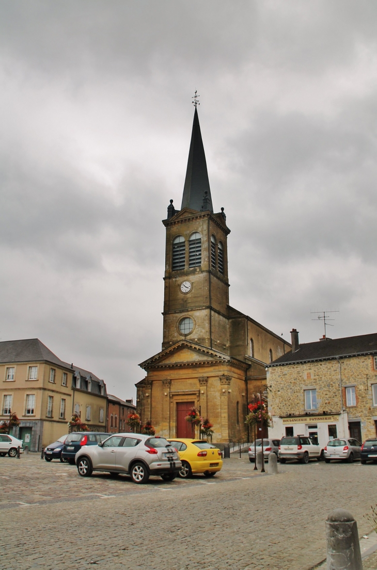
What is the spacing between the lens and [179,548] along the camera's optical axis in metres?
6.66

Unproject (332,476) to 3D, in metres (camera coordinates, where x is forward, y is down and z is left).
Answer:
(17.77, 6.88, -5.15)

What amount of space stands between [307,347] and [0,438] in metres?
23.3

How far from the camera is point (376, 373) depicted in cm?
3300

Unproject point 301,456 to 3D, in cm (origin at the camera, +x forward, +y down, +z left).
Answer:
(2666, 925, -607)

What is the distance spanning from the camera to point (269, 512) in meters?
9.70

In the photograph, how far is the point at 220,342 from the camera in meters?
46.0

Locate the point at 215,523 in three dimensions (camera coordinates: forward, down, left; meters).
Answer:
(8.43, 4.06, -0.46)

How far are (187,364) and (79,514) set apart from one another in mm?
34299

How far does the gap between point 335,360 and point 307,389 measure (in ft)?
10.0

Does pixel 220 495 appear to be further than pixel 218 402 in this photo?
No

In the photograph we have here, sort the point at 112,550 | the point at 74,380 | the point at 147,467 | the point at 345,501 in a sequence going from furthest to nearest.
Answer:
the point at 74,380, the point at 147,467, the point at 345,501, the point at 112,550

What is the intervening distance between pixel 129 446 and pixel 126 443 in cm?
20

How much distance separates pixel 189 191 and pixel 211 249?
23.9ft

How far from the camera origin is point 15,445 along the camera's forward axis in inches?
1143

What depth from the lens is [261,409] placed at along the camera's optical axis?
26891 millimetres

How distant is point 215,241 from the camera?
4884cm

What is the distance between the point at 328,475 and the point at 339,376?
1715cm

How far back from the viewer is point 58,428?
44.7m

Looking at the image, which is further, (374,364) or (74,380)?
(74,380)

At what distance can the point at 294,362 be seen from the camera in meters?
36.5

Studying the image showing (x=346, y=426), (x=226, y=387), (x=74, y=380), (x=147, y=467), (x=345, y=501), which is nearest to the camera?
(x=345, y=501)

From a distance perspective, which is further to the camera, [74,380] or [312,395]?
[74,380]
